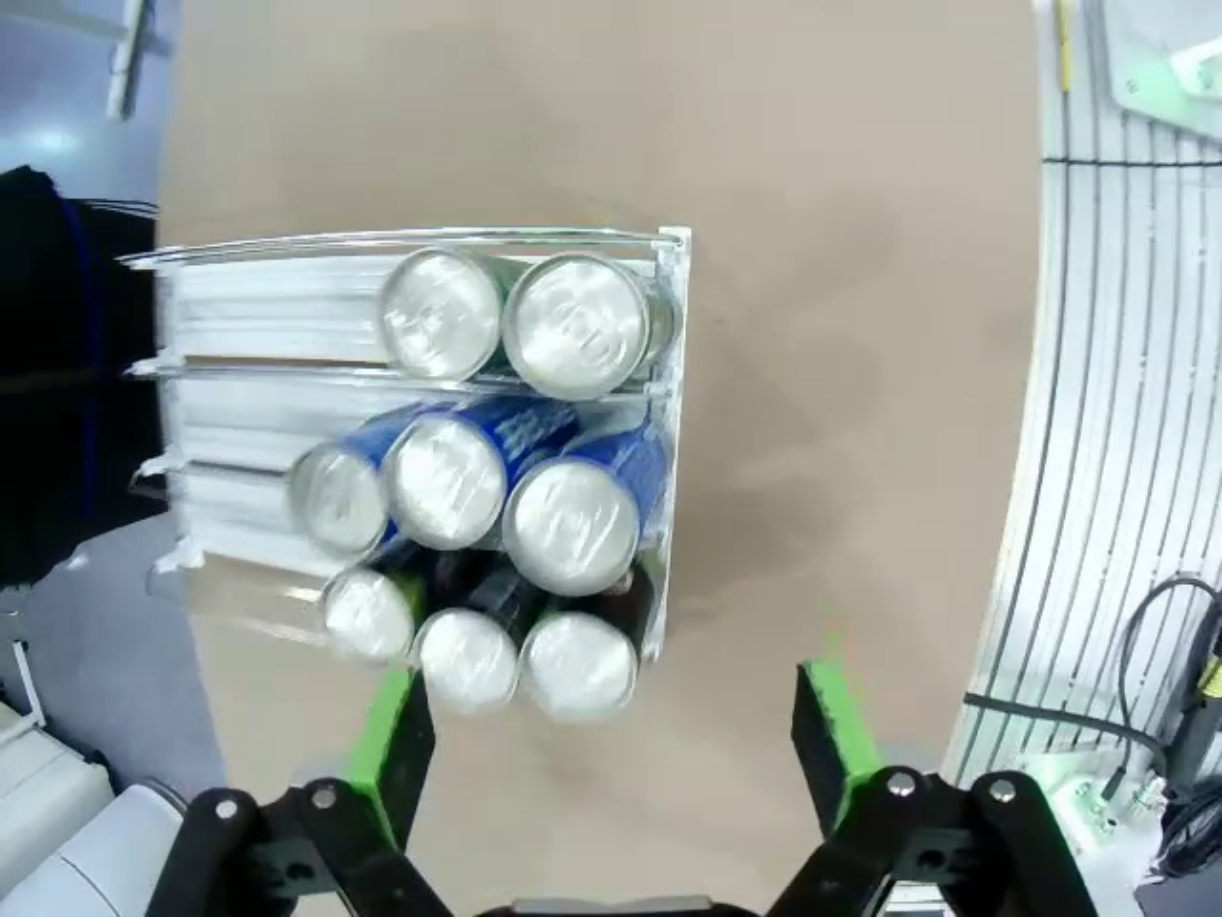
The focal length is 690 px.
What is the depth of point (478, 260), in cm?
24.9
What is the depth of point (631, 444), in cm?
30.6
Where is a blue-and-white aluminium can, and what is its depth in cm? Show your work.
Location: (579, 511)
Edge pixels: (527, 473), (645, 528)
Span in pixels = sqrt((645 - 527)^2 + (528 - 473)^2) = 130 px
Real span: about 4.9 cm
Depth = focal length * real span / span in pixels = 690 * 4.9 / 130 = 26.0 cm
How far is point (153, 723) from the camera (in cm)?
175.7
